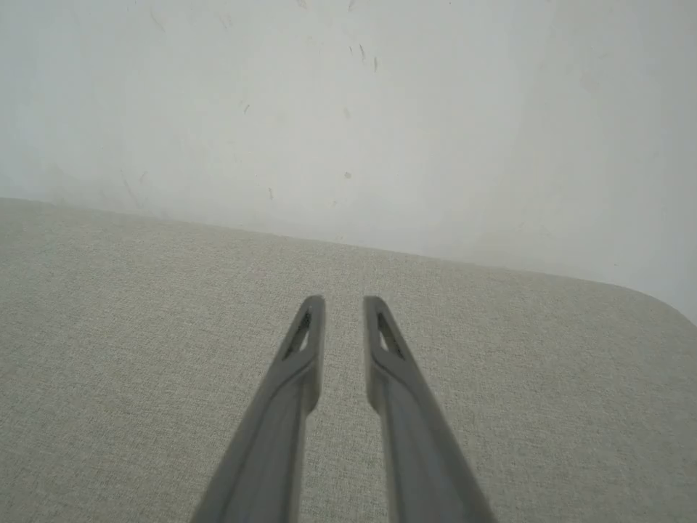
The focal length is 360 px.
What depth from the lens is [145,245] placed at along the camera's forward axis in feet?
1.31

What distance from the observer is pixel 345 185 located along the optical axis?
21.82 inches

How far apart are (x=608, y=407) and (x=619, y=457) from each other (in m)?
0.04

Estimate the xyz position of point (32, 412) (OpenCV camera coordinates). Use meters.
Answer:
(-0.204, 0.098, 0.221)

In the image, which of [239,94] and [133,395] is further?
[239,94]

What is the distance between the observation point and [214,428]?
224mm

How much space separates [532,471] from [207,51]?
22.51 inches

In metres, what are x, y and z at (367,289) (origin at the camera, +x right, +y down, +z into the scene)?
(0.019, 0.028, 0.360)

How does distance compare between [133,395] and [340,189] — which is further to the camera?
[340,189]

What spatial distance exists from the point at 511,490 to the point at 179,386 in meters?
0.22

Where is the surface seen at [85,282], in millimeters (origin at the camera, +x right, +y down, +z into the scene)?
(-247, 20, 329)

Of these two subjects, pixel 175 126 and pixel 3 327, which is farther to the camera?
pixel 175 126

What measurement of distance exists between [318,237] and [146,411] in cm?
41.5

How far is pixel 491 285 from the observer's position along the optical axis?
1.303 feet

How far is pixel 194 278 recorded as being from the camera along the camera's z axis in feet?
1.15

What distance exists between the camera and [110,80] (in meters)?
0.52

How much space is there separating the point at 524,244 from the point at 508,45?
0.28 metres

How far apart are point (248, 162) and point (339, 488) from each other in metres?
0.48

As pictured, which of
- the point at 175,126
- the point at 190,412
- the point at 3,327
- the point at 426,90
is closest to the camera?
the point at 190,412

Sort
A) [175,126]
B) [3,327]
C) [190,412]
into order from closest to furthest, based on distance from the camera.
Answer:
1. [190,412]
2. [3,327]
3. [175,126]

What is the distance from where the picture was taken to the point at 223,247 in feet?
1.35

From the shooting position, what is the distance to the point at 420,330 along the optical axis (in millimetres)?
316

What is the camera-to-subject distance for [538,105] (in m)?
0.45
